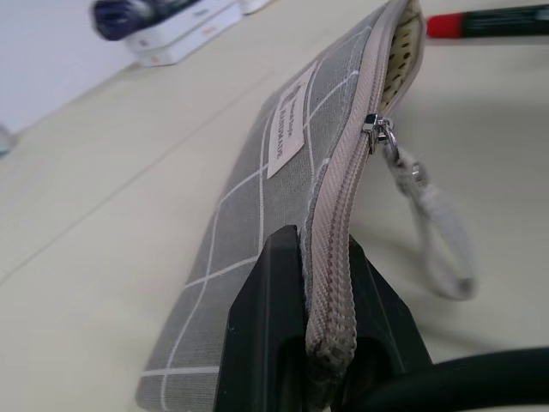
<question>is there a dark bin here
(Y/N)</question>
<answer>N</answer>
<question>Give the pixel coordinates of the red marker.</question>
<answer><492, 22></answer>
